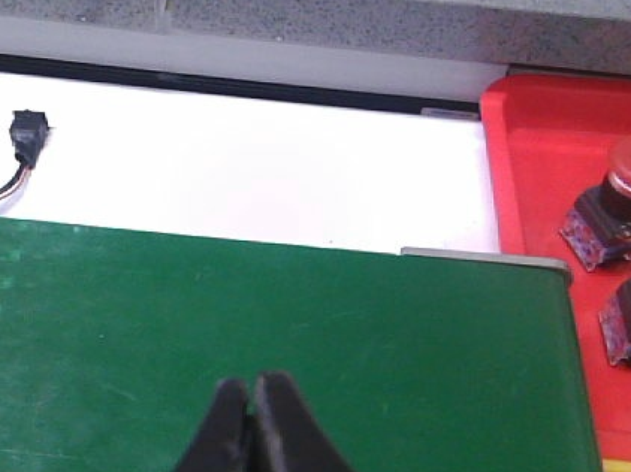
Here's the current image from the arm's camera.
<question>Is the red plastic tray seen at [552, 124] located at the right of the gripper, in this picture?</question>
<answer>Yes.</answer>
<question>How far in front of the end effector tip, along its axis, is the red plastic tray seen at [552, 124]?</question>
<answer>About 14.9 in.</answer>
